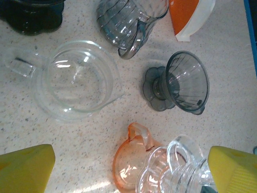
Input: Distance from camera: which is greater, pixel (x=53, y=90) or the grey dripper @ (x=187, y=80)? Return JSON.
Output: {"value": "grey dripper @ (x=187, y=80)"}
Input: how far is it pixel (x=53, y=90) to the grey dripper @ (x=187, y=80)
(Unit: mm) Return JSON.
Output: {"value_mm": 241}
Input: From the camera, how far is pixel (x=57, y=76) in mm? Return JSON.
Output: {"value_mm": 238}
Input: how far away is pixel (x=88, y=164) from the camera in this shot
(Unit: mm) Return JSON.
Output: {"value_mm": 244}
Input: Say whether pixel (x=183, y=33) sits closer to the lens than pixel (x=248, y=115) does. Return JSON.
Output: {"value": true}
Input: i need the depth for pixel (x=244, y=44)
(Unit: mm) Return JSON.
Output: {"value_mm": 563}
